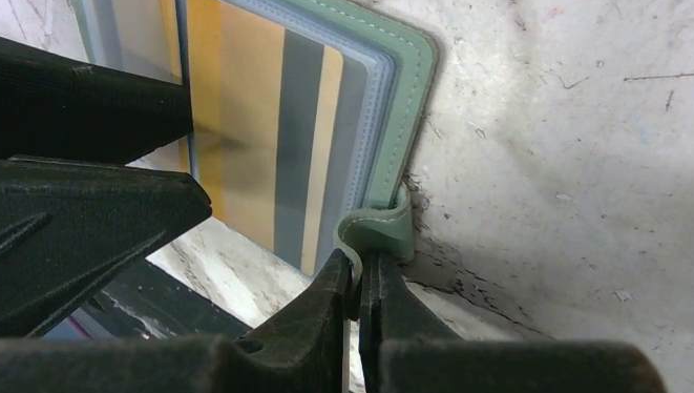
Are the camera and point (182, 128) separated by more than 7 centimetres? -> yes
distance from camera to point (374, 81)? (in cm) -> 11.8 centimetres
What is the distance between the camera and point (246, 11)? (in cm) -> 13.5 centimetres
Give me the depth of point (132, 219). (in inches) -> 4.7 inches
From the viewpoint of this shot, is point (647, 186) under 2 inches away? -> no
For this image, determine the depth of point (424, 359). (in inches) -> 1.3 inches
